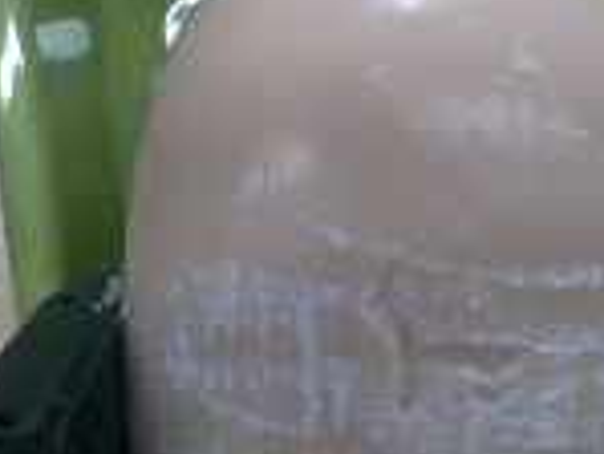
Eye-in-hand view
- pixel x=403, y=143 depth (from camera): 7.1 cm
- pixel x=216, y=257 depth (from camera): 7.3 cm
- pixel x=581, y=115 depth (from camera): 7.4 cm
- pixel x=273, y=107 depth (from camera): 7.3 cm
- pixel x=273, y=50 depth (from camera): 7.5 cm
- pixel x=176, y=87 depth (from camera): 8.0 cm
